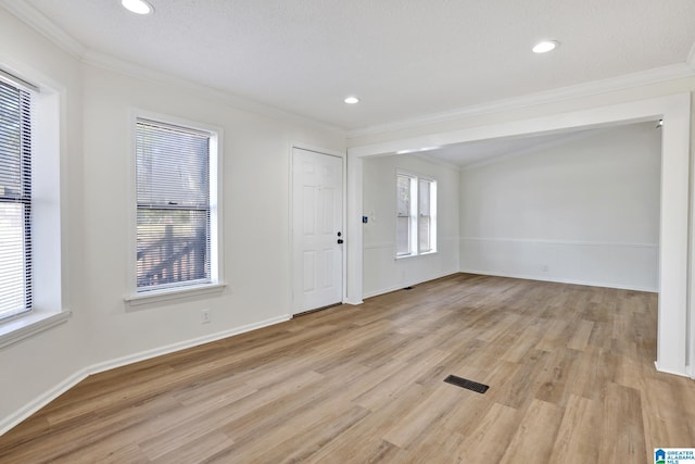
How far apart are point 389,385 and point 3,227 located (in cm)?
281

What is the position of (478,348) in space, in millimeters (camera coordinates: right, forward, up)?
(1301, 3373, -1155)

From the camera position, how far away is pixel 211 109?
135 inches

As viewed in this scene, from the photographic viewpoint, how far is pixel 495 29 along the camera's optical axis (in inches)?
91.9

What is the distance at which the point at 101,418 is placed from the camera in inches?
83.9

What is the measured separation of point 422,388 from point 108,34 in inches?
135

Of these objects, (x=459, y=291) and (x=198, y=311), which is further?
(x=459, y=291)

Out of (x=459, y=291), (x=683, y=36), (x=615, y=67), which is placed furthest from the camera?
(x=459, y=291)

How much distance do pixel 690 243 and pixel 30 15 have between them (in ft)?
16.5

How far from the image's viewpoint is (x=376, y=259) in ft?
18.7

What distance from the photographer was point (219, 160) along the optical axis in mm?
3488

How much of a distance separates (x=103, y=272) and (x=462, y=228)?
7422 millimetres

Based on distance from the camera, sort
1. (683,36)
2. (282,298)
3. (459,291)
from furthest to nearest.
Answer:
(459,291)
(282,298)
(683,36)

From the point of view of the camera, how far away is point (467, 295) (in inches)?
229

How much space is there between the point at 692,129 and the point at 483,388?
2.69 m

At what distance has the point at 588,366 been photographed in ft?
9.68

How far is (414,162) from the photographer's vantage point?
6.57 m

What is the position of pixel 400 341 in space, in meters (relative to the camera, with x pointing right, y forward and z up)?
(0.55, 3.54, -1.14)

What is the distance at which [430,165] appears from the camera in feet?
23.4

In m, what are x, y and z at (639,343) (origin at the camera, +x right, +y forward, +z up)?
(3.01, 3.50, -1.15)

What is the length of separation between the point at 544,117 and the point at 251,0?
2.96 meters

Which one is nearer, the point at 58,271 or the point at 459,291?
the point at 58,271

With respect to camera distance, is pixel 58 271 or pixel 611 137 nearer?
pixel 58 271
